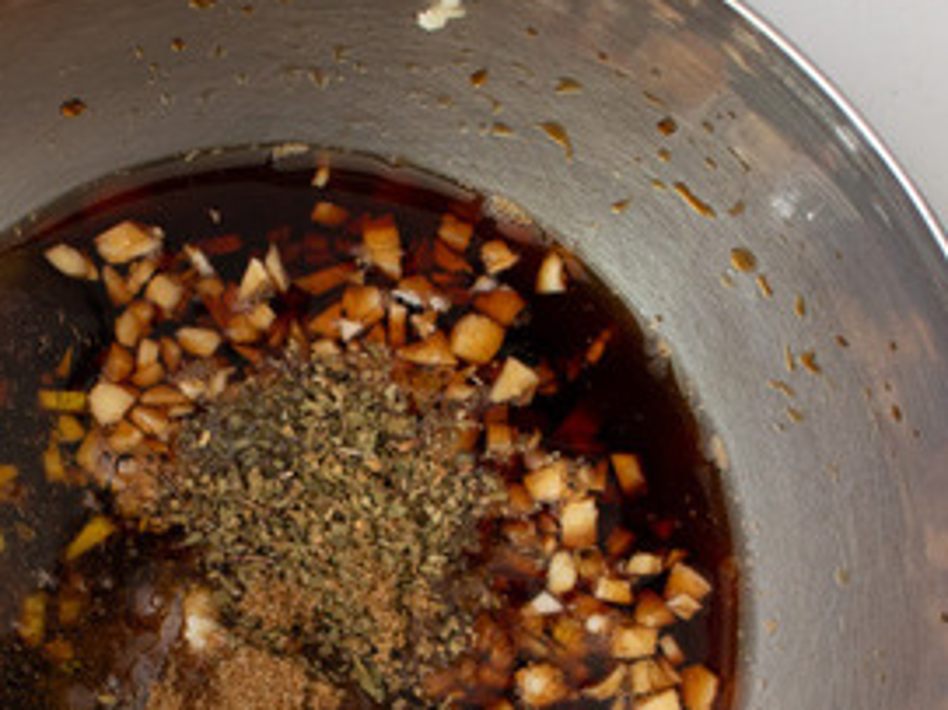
<question>check: width of the ground spice at <337, 519> < 25 mm?</question>
<answer>no</answer>
<question>For this image, determine the depth of the ground spice at <337, 519>. (Unit: millimetres)</question>
<answer>264 mm</answer>
